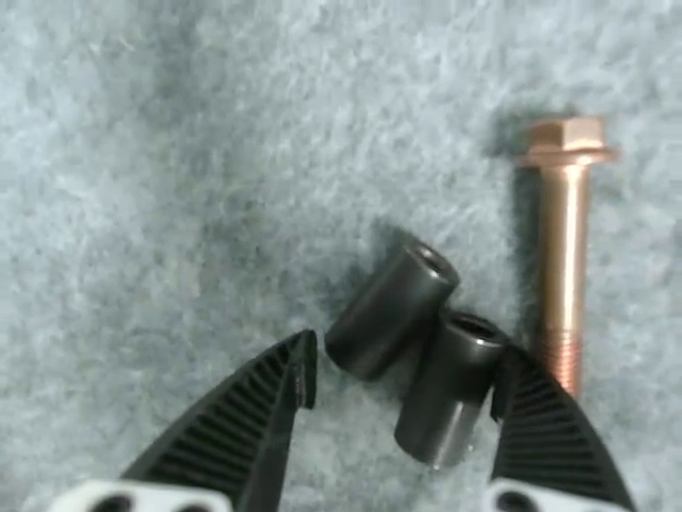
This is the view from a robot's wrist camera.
From the viewpoint of this photo, pixel column 168, row 469 is 7.8cm away.
From the viewpoint of this photo, pixel column 148, row 485 is 7.2cm away.
The camera is separated from pixel column 457, row 384 by 10.8cm.
The Euclidean distance from pixel column 399, row 264 to pixel column 637, row 356 measures 5.5cm.
The distance from pixel column 168, row 469 to pixel column 457, row 384 is 6.1cm.
